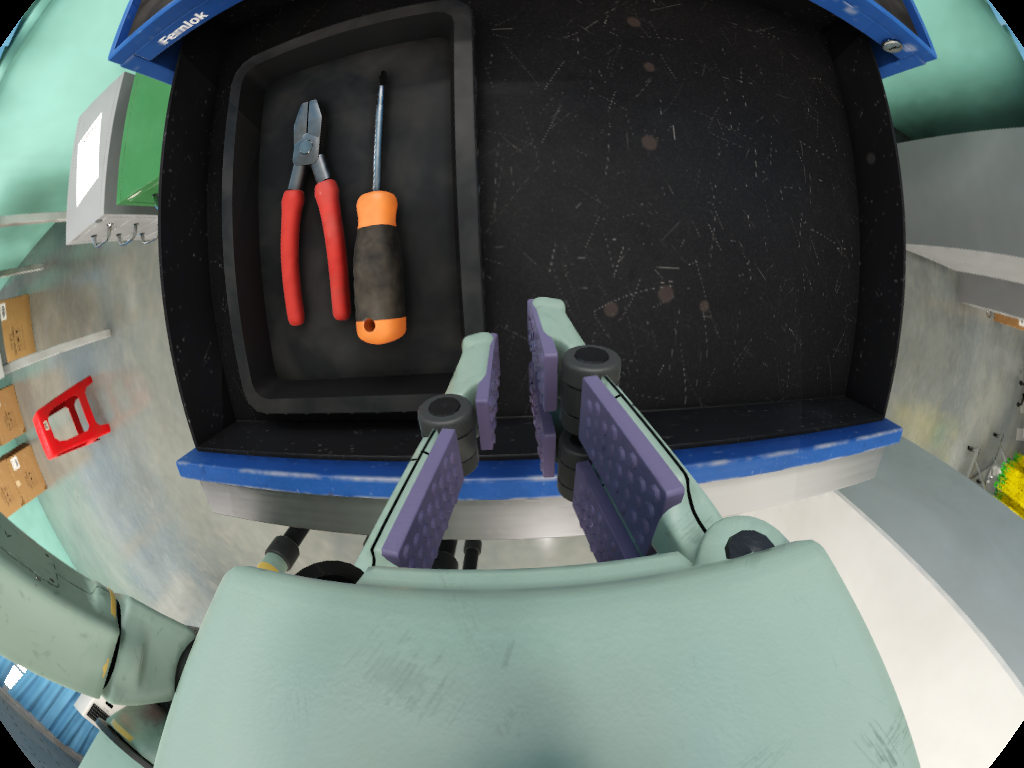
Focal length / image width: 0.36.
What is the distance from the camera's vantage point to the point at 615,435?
0.220ft

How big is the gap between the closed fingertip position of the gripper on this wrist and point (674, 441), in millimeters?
146

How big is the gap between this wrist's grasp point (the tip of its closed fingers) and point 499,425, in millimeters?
138

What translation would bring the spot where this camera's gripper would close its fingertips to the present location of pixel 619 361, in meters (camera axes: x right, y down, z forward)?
(0.025, -0.002, -0.044)

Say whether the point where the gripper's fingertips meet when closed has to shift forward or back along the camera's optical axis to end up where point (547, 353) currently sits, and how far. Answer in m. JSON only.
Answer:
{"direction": "back", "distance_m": 0.037}

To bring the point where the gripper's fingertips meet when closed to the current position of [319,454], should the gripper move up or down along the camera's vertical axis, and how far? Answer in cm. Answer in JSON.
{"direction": "down", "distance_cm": 5.1}

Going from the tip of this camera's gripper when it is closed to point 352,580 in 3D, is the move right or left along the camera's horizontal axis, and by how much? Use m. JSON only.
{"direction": "left", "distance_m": 0.027}

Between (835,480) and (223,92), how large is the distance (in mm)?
630

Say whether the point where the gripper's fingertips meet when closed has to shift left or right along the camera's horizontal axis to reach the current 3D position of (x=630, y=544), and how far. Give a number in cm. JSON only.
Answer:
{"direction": "right", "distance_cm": 2.4}

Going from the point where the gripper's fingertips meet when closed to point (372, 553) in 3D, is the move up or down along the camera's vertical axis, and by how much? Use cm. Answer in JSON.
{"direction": "down", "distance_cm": 3.4}

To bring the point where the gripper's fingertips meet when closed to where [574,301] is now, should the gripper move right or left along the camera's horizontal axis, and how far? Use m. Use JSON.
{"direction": "right", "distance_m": 0.042}

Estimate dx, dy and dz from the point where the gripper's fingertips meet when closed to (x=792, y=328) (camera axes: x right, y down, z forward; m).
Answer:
(0.240, -0.044, 0.121)

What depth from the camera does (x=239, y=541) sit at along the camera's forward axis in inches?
56.27

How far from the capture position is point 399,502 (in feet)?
0.225

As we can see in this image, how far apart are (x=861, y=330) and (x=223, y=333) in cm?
59.2

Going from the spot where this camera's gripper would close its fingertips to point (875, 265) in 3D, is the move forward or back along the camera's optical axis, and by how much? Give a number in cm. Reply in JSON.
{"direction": "forward", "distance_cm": 7.7}

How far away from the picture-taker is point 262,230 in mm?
227

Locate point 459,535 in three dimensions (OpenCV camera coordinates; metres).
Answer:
(-0.033, 0.096, 0.219)

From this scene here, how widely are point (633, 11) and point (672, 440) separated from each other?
337mm

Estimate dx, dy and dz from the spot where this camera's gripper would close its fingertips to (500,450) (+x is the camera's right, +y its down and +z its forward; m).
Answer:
(-0.008, 0.045, 0.096)
